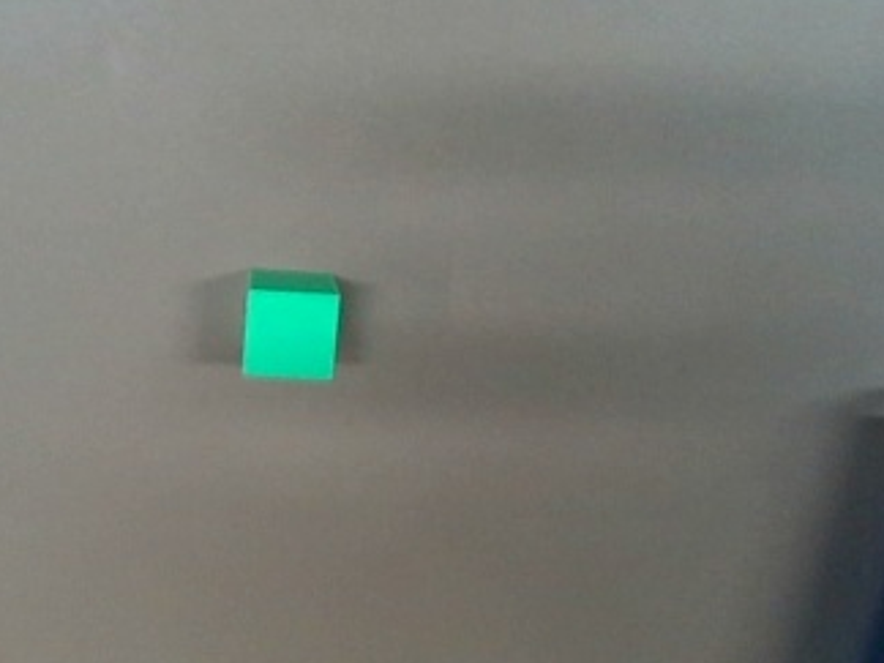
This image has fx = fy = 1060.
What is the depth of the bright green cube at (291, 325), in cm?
40.0
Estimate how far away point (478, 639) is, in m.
0.489
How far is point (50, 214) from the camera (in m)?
0.421
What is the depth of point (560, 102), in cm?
41.3
